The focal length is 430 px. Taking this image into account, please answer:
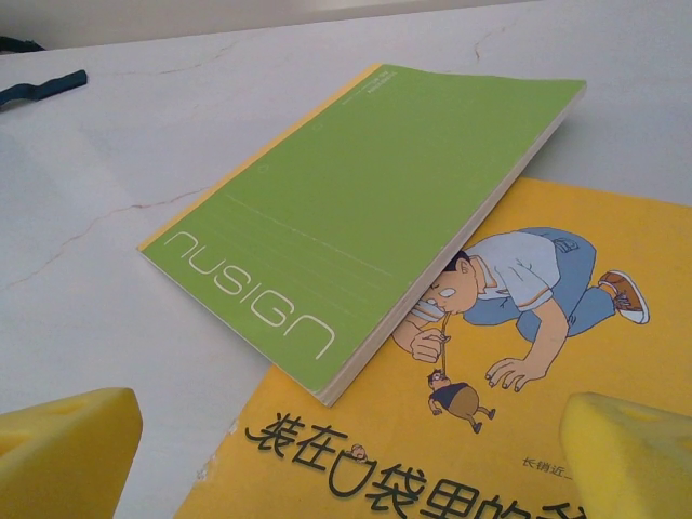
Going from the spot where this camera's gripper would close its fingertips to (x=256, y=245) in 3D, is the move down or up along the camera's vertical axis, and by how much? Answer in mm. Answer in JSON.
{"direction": "up", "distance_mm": 40}

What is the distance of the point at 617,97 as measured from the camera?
251 millimetres

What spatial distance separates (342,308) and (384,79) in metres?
0.189

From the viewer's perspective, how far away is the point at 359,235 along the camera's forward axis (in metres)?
0.191

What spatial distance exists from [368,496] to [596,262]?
0.124 m

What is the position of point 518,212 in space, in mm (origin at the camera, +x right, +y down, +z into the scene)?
(79, -21, 192)

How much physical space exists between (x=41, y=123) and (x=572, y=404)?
16.53 inches

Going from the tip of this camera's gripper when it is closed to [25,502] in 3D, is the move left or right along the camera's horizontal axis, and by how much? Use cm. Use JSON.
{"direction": "left", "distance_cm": 4.9}

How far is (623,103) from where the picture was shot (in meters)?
0.247

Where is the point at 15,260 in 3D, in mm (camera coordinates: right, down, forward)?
(-193, 0, 248)

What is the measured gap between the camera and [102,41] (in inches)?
18.20

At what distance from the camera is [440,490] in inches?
5.12

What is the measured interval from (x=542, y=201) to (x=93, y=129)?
1.063 ft

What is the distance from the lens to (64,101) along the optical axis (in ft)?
1.202

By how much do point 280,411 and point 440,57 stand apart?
0.892 ft

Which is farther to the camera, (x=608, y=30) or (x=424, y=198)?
(x=608, y=30)

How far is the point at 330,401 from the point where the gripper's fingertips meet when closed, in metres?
0.059

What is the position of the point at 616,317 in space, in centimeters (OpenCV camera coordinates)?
(10.0, 2.1, 15.4)

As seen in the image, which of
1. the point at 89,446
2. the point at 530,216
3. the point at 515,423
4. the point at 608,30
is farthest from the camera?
the point at 608,30

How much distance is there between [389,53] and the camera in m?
0.326

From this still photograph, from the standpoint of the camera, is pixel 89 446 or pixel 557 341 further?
pixel 557 341

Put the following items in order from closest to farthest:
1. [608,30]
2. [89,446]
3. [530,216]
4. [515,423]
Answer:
[89,446], [515,423], [530,216], [608,30]

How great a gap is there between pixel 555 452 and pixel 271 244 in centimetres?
13.9

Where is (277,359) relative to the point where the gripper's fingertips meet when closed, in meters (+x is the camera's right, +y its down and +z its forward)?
(-0.026, 0.003, 0.063)

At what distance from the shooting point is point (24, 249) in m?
0.253

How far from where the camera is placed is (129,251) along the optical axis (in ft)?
0.774

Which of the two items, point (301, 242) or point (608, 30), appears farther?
point (608, 30)
